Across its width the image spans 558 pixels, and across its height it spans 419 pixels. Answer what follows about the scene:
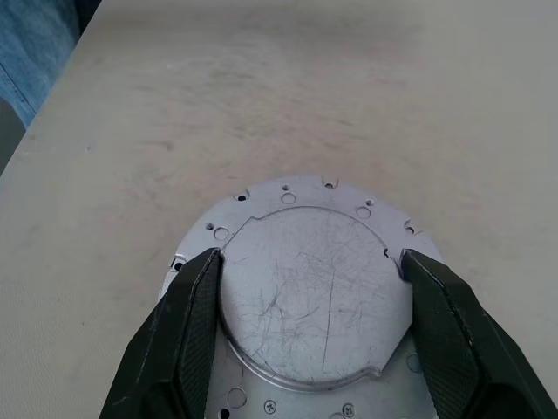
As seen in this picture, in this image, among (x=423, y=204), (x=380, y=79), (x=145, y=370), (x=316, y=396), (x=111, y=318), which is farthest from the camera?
(x=380, y=79)

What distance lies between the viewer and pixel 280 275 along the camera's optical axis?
0.331ft

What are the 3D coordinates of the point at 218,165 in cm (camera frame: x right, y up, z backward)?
(-2.8, 2.2, -17.3)

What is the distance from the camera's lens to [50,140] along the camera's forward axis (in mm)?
181

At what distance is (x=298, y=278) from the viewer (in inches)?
3.94

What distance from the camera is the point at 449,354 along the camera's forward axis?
0.074m

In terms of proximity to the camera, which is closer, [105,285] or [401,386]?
[401,386]

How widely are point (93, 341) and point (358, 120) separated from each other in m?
0.164

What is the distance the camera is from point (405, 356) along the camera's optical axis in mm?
92

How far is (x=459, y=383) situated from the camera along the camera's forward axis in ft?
0.229

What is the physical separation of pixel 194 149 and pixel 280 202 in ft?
0.262

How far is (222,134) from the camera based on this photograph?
0.186 metres

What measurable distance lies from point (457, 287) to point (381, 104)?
148 mm

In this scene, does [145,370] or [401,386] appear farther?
[401,386]

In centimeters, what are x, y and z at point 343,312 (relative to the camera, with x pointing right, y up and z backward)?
(1.9, -2.8, -9.5)

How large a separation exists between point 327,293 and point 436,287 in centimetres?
2.9

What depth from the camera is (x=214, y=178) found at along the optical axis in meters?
0.167

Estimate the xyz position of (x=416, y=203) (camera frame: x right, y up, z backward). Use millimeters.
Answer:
(66, 3, -160)

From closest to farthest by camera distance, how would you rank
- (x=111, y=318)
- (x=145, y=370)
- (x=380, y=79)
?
(x=145, y=370), (x=111, y=318), (x=380, y=79)

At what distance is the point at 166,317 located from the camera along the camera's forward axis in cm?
7.4

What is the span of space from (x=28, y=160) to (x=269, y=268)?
14.9 cm

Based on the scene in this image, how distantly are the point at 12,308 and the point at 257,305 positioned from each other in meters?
0.097

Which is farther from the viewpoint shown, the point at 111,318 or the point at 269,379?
the point at 111,318
